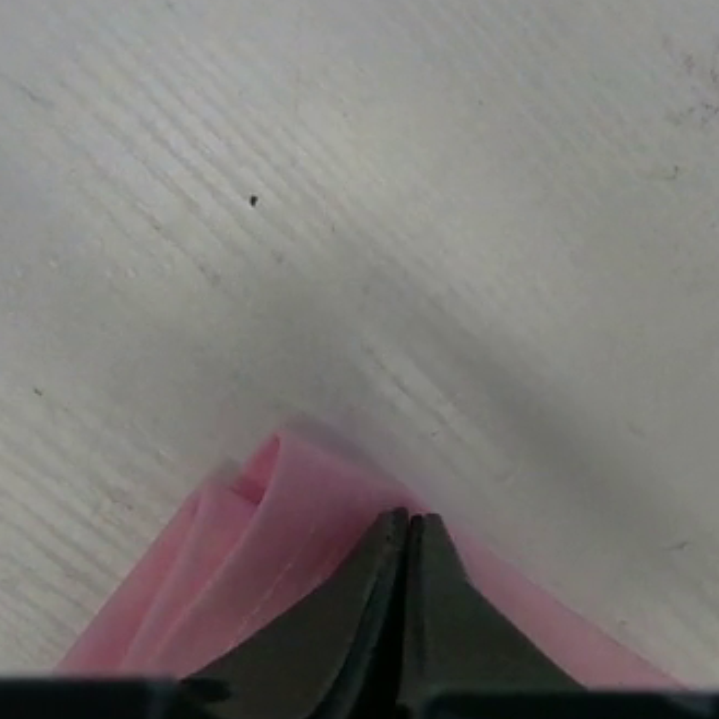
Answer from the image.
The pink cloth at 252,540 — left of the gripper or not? yes
